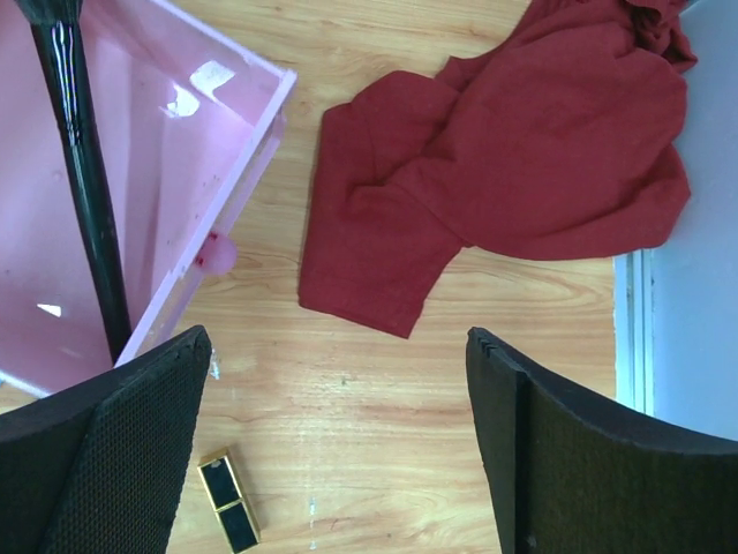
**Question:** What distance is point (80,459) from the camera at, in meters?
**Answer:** Roughly 0.078 meters from the viewpoint.

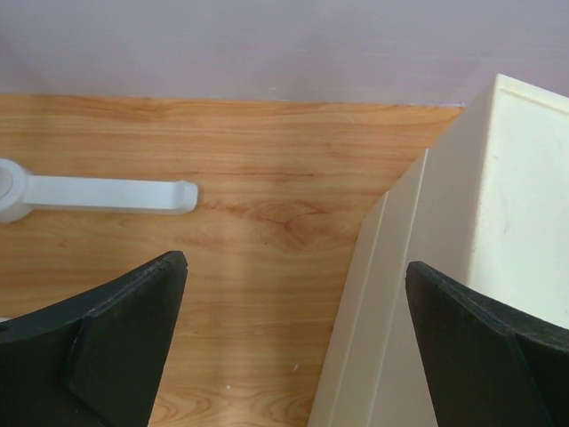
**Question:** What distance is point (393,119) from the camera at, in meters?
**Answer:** Roughly 0.460 meters from the viewpoint.

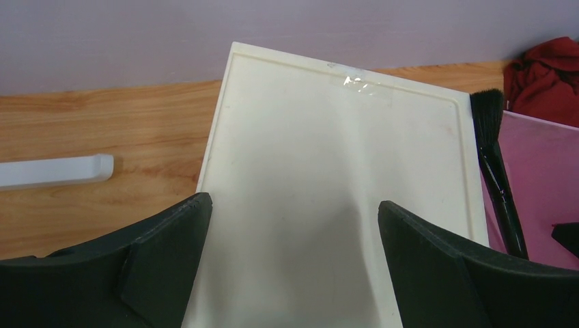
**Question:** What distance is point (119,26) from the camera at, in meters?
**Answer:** Roughly 0.331 meters from the viewpoint.

